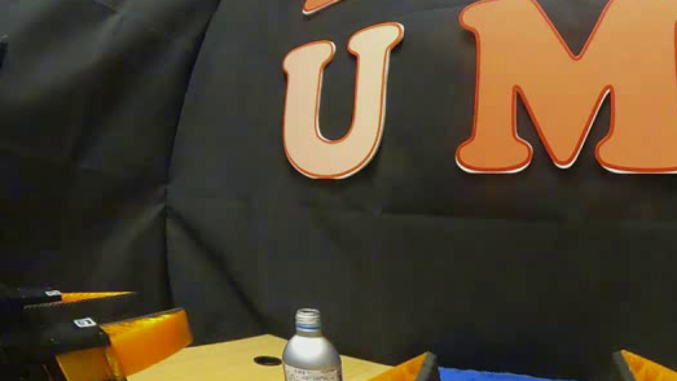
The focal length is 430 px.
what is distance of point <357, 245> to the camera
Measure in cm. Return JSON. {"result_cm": 67.9}
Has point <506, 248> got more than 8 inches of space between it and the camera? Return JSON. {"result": true}
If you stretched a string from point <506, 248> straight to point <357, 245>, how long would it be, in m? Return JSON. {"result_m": 0.254}
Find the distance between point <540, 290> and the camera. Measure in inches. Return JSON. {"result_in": 19.0}
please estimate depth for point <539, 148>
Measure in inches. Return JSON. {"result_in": 19.2}
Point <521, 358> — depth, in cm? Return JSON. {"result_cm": 50.0}
